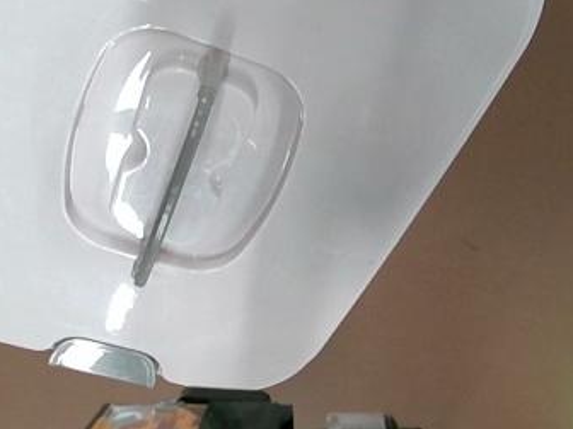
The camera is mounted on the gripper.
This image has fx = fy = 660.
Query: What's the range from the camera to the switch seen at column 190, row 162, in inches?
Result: 11.4
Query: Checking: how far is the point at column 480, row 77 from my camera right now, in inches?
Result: 10.9
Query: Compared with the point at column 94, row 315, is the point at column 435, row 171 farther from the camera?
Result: No
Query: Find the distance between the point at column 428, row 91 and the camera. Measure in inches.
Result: 11.1
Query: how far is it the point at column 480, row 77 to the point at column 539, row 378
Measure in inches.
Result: 18.6
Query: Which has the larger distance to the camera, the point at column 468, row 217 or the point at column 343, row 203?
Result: point at column 468, row 217
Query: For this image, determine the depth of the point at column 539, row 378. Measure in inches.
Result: 25.8
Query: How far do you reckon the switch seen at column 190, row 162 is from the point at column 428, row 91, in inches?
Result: 4.2
